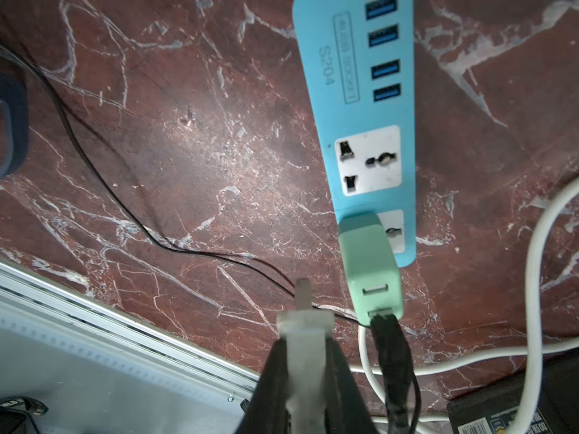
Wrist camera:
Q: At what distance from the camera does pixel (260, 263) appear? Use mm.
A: 230 mm
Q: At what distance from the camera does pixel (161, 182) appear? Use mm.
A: 193 mm
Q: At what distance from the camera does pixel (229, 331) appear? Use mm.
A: 298 mm
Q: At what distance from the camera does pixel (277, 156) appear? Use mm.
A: 170 mm
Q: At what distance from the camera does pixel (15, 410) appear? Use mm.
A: 454 mm
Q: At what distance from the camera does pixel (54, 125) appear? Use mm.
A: 177 mm
